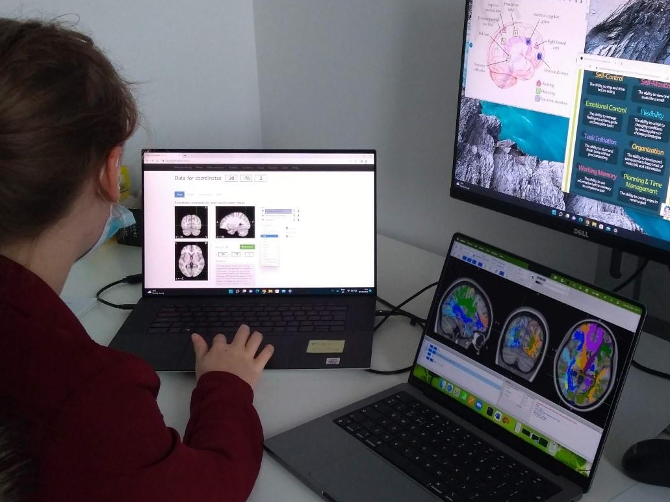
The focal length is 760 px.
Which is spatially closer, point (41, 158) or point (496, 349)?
point (41, 158)

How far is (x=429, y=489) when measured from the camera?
0.88 metres

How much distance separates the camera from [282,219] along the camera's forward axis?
129 cm

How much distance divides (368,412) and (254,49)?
3.88ft

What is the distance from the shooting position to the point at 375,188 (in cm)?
134

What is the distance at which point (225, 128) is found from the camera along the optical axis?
1.93 metres

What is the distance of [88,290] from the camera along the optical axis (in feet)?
4.59

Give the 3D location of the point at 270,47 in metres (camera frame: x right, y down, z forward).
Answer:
(-0.16, -0.51, 1.87)

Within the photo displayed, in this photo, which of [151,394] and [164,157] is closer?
[151,394]

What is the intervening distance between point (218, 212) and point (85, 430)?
0.63m

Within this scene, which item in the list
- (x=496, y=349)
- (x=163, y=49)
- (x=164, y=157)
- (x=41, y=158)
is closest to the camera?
(x=41, y=158)

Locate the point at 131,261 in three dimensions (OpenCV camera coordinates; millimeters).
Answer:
(-414, 21, 1530)

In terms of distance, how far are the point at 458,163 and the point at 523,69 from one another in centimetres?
20

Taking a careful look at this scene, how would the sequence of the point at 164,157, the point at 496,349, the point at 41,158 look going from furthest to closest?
the point at 164,157
the point at 496,349
the point at 41,158

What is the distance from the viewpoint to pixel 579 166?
1.06 metres

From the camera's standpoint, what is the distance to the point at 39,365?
718mm

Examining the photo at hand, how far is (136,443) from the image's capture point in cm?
75

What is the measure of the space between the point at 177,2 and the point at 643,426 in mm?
1337

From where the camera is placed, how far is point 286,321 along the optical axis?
1.24 metres

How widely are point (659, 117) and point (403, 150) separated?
2.25ft

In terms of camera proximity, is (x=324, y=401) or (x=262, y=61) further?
(x=262, y=61)

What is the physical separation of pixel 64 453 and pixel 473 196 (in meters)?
0.76

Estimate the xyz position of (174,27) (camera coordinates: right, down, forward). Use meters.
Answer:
(-0.38, -0.53, 1.76)
